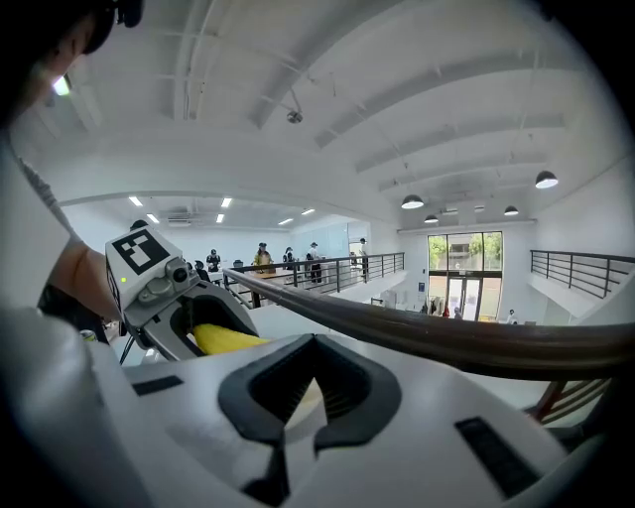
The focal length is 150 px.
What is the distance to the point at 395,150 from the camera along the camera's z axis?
2976mm

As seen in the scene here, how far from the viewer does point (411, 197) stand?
9.497 feet

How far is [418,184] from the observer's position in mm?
4189

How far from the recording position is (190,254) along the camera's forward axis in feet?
16.904

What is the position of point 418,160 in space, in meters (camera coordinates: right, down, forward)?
(2.699, -2.606, 3.160)

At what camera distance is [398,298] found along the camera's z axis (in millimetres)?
6900

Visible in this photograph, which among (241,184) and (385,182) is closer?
(241,184)

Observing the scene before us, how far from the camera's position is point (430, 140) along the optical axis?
7.951 feet

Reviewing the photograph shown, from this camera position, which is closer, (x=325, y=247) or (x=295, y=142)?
(x=295, y=142)

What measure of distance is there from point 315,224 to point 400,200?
3.700 meters

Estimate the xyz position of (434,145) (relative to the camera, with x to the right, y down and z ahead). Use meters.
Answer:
(2.627, -2.528, 2.396)

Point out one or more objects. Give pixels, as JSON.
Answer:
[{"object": "cob", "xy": [225, 340]}]

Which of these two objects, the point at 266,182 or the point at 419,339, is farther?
the point at 266,182

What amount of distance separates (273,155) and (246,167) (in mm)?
624

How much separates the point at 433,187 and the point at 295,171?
476.7cm

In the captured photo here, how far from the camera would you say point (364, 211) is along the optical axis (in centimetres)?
429.0

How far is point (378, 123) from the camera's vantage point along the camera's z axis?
230.9 centimetres

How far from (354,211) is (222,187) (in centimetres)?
321.3
